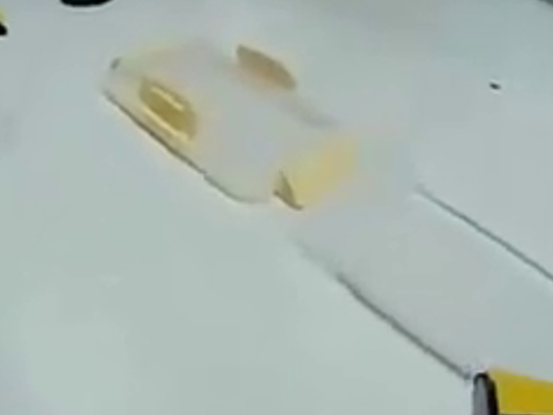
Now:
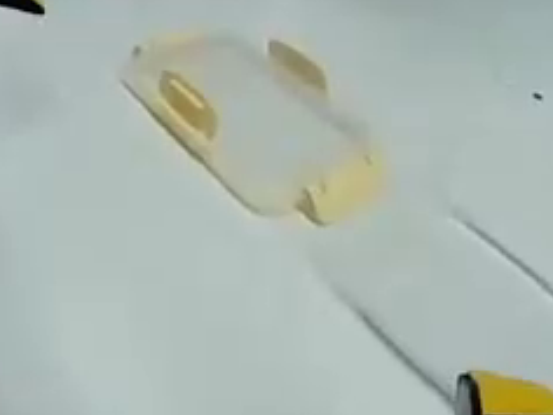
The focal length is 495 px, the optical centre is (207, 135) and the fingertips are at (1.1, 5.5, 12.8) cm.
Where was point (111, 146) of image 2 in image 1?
[96, 150]
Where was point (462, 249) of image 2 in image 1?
[433, 223]
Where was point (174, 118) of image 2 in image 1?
[156, 121]
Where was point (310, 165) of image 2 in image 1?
[286, 156]
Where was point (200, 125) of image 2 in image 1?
[181, 126]
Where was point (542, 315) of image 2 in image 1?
[515, 278]
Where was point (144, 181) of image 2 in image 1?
[131, 179]
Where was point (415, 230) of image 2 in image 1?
[388, 209]
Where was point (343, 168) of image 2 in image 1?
[316, 158]
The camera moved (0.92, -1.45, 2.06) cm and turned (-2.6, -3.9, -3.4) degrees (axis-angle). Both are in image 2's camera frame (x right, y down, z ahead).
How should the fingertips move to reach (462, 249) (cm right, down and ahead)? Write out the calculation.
Same point in image 1: (433, 223)
Lens distortion: too large to triangulate
Depth ~ 25.4 cm
Right of the camera ~ 14.8 cm
Down from the camera ~ 6.6 cm
From the fingertips = (right, down, depth) - fingertips = (14.8, 6.6, 25.4) - (1.1, 5.5, 12.8) = (13.7, 1.1, 12.6) cm
Between the fingers? no
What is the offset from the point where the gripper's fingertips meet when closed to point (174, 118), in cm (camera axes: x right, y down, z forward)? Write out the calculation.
Same point in image 1: (156, 121)
Lens distortion: small
Corrected for the turn = (156, 121) rotated by (2.6, 3.9, 3.4) degrees = (191, 97)
Disparity in y = 97 - 118 = -21 px
Pixels from centre = 97 - 135 = -38 px
Depth = (focal length * move down - pixels from centre * move ahead) / disparity = (495 * (-1.45) - (-38) * 2.06) / (-21) = (-717.75 - (-78.28)) / (-21) = -639.47 / (-21) = 30.5 cm
Right of the camera = (x - centre x) * depth / focal length = (174 - 207) * 30.5 / 495 = -2.0 cm
Down from the camera = (y - centre y) * depth / focal length = (118 - 135) * 30.5 / 495 = -1.0 cm
From the fingertips = (right, down, depth) - fingertips = (-2.0, -1.0, 30.5) - (1.1, 5.5, 12.8) = (-3.1, -6.5, 17.7) cm
Between the fingers? no
